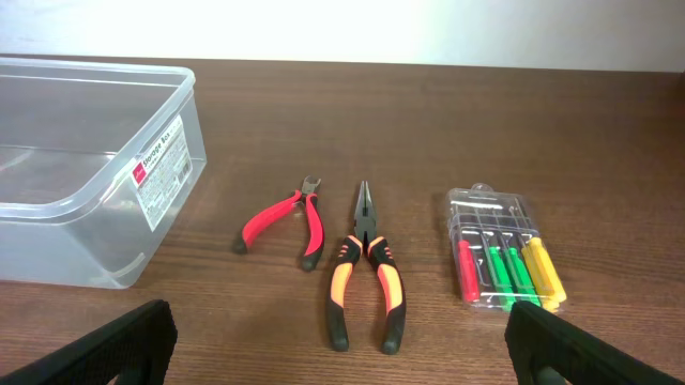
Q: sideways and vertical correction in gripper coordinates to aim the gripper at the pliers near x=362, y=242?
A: Right 1.7 cm, down 8.4 cm.
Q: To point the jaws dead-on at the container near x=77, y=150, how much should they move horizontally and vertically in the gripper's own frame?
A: Left 29.3 cm, down 4.6 cm.
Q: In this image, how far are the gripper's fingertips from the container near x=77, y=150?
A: 41.7 cm.
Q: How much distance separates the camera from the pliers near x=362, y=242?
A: 28.3 cm.
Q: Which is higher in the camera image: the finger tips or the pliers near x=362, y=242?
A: The pliers near x=362, y=242.
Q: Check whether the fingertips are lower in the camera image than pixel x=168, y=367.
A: No.
